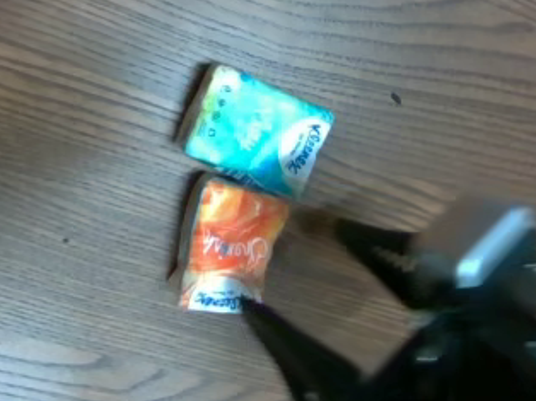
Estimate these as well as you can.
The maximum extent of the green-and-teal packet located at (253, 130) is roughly 0.076 meters.
